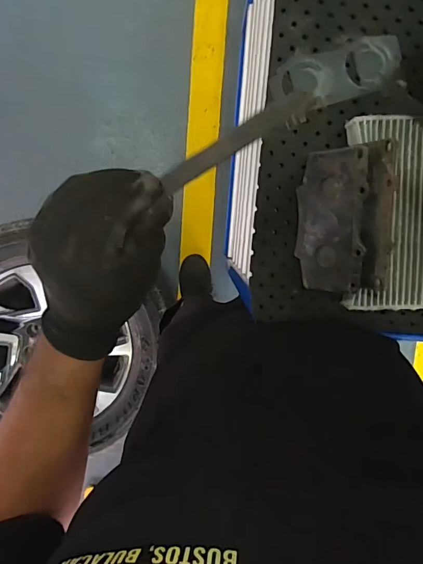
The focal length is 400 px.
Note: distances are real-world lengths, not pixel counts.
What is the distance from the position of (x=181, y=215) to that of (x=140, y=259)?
112.1 centimetres

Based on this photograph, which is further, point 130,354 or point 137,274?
point 130,354

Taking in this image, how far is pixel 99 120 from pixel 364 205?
1.234 meters

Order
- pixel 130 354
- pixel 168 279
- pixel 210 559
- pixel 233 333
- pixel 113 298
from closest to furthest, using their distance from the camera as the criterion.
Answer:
1. pixel 210 559
2. pixel 113 298
3. pixel 233 333
4. pixel 130 354
5. pixel 168 279

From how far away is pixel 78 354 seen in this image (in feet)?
1.008

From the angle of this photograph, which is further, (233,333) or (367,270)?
(233,333)

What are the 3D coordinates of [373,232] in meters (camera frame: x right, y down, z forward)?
(0.149, -0.045, 0.365)

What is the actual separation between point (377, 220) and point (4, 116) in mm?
1414

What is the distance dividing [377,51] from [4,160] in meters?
1.348

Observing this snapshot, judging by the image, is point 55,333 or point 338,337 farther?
point 338,337

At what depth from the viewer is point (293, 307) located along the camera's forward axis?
0.424 meters

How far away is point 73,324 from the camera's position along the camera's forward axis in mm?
288

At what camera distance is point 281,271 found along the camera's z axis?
0.421 meters

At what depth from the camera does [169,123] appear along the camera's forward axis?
134.6 centimetres

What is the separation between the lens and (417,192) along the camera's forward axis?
387mm

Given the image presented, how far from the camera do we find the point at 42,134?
138.4 cm

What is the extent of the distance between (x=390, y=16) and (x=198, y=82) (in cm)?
104.5

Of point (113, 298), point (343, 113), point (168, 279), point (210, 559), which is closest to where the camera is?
point (210, 559)

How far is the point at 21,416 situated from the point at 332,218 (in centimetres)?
32.5

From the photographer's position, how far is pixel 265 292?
1.390 ft

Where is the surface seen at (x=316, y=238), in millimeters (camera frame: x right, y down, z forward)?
(104, -43, 395)

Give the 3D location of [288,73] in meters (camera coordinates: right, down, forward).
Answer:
(0.077, -0.209, 0.399)

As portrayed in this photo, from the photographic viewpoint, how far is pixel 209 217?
1360 mm
